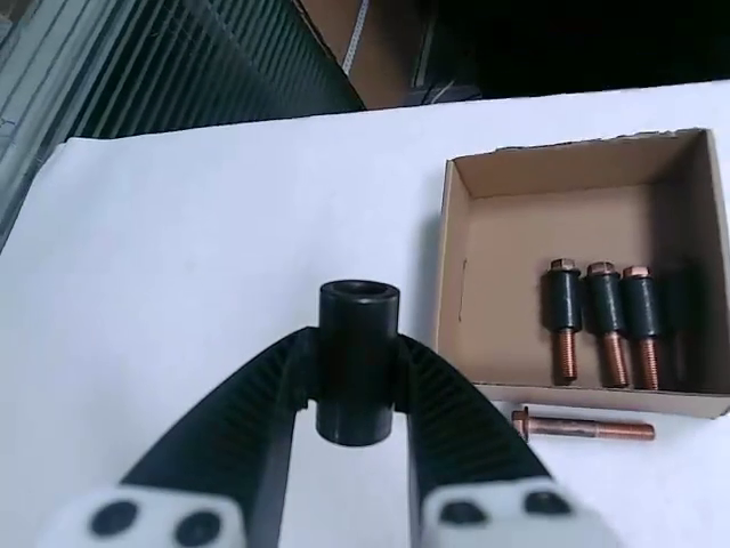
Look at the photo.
The loose copper bolt at 584,429 — depth? (Unit: cm)
approx. 28.8 centimetres

Looking at this photo, what's the depth of the black sleeve at 356,378? (Unit: cm)
approx. 12.9 centimetres

Give the depth of the cardboard box at 502,287 relative to the camera. (Unit: cm)
approx. 34.1 centimetres

What's the depth of the spot at pixel 294,498 in this frame? (Unit: cm)
approx. 35.2 centimetres

How far does the camera sit from the spot at pixel 29,167? (Unit: cm)
approx. 61.4 centimetres

